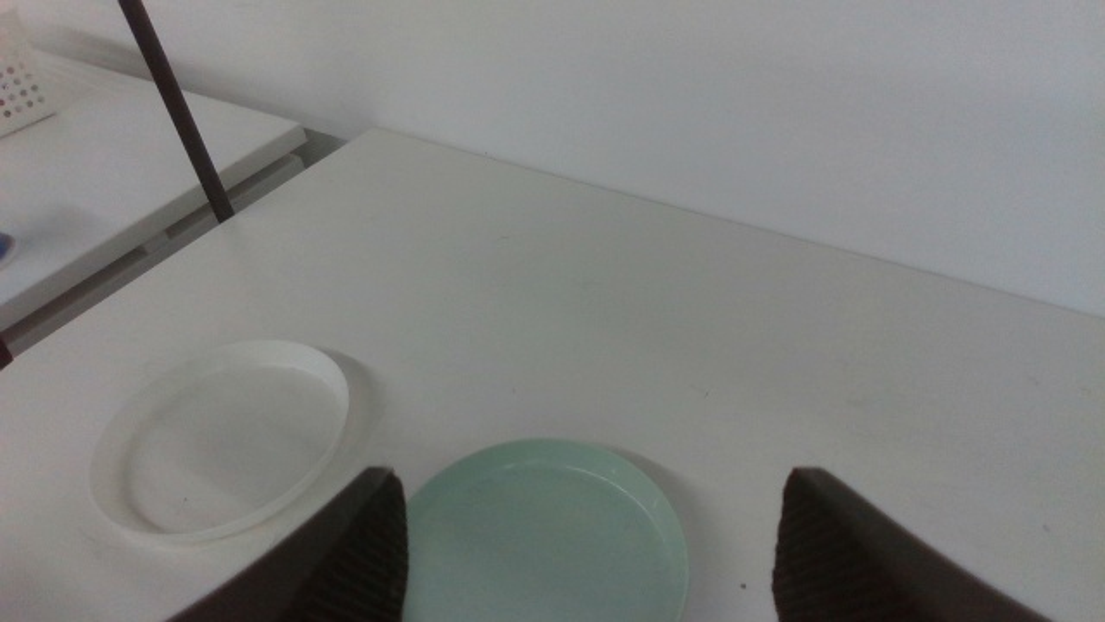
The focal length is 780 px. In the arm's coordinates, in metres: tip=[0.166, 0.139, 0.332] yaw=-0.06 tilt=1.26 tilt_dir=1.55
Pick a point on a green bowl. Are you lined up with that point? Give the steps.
Green bowl: at (544, 527)
Going straight down, the gripper lands: below the picture
Gap right in the picture ≈ -0.049 m
Gap up in the picture ≈ 0.234 m
Picture right, in the arm's axes = (cos(yaw), sin(yaw)) = (cos(-0.06), sin(-0.06)) = (0.998, -0.060)
Picture up, in the arm's axes = (-sin(yaw), cos(yaw)) = (0.060, 0.998)
Move = gap right × picture right + gap up × picture up = -0.049 × (0.998, -0.060) + 0.234 × (0.060, 0.998) = (-0.035, 0.236) m
Goal = tip + move = (0.166, 0.139) + (-0.035, 0.236) = (0.131, 0.375) m
Distance to move = √((-0.035)² + 0.236²) = 0.239 m
Lined up (within 0.02 m)? 0.239 ≥ 0.02, so no
